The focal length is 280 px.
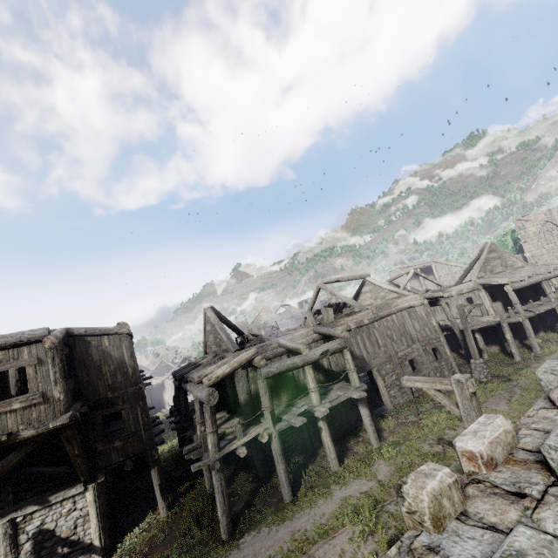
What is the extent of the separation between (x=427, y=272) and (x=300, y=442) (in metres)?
43.8

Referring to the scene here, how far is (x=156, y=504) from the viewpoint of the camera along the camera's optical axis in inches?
507

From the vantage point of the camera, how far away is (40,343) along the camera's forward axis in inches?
373

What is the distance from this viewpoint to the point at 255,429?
1106 cm

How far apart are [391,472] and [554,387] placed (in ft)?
30.6

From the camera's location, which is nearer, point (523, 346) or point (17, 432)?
point (17, 432)

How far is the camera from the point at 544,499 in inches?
73.9

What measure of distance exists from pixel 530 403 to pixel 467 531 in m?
16.0

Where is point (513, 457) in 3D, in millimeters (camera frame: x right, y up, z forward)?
(1965, -1497, 2342)

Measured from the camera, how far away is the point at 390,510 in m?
8.77

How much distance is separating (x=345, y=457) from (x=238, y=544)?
5620mm

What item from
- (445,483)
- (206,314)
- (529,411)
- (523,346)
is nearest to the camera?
(445,483)

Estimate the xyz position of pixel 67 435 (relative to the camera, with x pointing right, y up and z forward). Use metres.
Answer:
(-7.13, -5.28, 9.41)

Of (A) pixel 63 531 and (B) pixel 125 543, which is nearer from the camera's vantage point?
(A) pixel 63 531

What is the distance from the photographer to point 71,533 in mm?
10125

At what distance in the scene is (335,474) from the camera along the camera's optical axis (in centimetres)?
1127

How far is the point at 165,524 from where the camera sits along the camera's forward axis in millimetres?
11156

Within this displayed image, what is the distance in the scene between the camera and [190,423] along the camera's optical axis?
1496 cm

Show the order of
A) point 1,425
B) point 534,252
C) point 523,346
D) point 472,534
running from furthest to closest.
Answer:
point 534,252 > point 523,346 > point 1,425 > point 472,534

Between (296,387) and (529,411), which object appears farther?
(296,387)

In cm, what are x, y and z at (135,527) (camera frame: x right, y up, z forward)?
(-598, -1037, 1162)

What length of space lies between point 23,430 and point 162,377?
51.3 m

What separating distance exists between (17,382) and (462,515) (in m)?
16.5
